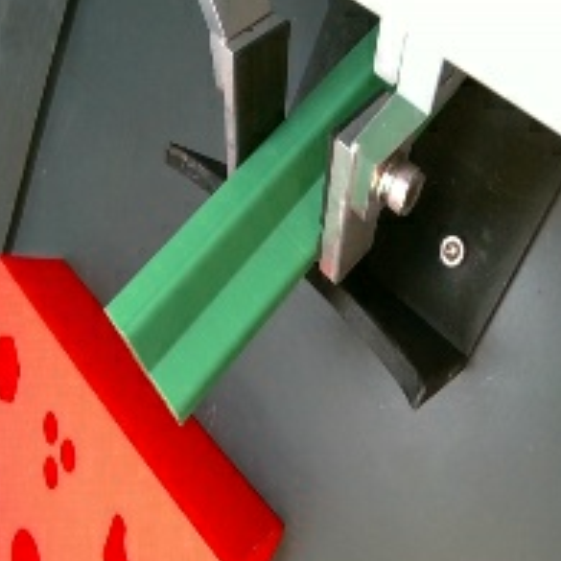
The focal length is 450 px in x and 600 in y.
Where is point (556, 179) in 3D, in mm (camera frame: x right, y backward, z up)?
(103, -170, 28)

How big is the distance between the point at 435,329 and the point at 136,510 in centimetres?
15.9

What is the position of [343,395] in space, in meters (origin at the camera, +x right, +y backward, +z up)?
(0.031, -0.220, -0.042)

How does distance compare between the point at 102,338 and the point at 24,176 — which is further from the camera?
the point at 24,176

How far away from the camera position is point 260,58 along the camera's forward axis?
14.7 centimetres

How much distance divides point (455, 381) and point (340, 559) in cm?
8.8

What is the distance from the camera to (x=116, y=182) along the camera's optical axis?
0.309 m

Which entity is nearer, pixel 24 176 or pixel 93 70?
pixel 93 70

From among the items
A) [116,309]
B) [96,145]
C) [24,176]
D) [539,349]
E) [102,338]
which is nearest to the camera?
[116,309]

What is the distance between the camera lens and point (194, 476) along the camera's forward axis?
23.0 centimetres

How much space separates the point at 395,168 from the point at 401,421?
0.114m

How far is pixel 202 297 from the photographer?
130 mm

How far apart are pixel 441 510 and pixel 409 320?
6.8cm

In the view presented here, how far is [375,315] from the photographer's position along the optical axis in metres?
0.156

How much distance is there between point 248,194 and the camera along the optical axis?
0.467 feet

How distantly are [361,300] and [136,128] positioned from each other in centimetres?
20.3

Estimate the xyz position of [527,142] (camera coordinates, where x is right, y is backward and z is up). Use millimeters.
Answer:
(94, -175, 40)

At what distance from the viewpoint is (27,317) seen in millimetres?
276

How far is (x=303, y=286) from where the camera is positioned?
232 millimetres

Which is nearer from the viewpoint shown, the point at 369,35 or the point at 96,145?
the point at 369,35

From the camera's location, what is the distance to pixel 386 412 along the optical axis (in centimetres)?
20.8

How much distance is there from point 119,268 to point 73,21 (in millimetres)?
152

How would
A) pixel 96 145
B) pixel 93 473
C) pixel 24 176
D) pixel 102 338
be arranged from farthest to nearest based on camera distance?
pixel 24 176 > pixel 96 145 > pixel 102 338 > pixel 93 473
